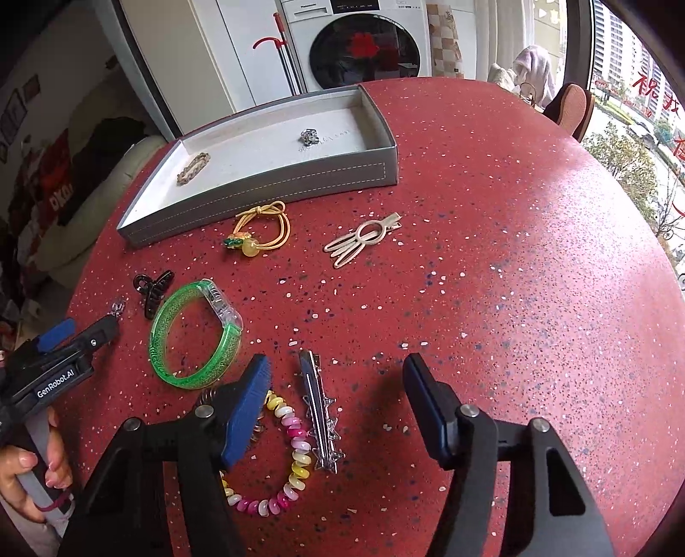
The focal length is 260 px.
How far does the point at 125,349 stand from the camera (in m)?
0.170

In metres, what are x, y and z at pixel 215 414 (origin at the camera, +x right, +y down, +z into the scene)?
(-0.039, 0.040, 0.073)

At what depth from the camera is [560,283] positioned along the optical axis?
0.130 metres

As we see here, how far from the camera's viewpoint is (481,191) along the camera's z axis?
0.598ft

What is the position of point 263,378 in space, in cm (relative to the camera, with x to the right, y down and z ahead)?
(-3.1, 3.7, 10.7)

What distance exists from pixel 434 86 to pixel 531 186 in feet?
1.010

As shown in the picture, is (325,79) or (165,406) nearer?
(165,406)

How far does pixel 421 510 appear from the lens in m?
0.089

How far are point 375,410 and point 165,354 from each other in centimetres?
14.9

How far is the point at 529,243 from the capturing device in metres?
0.150

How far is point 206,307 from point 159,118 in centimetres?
113.6

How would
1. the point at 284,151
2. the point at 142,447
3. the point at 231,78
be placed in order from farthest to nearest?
the point at 231,78
the point at 284,151
the point at 142,447

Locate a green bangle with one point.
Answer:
(195, 339)

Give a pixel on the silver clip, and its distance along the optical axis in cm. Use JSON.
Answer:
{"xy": [319, 411], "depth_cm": 11.9}

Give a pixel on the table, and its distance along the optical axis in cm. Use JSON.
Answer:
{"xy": [513, 266], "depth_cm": 14.4}

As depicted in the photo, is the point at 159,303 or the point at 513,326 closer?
the point at 513,326

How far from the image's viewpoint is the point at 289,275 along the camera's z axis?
0.173 meters

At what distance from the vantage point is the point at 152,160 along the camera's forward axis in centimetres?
41.0

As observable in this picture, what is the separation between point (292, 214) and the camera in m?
0.204

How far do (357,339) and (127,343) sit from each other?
0.195m
